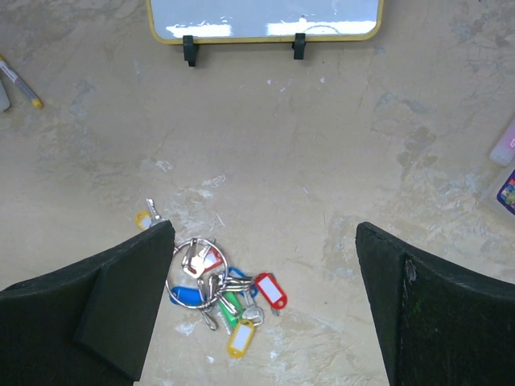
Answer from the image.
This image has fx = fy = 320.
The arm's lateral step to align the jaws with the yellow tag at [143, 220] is 156mm to the left.
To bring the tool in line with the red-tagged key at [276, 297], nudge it right.
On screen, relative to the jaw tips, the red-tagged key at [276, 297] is lower.
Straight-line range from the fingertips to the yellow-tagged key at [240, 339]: 277mm.
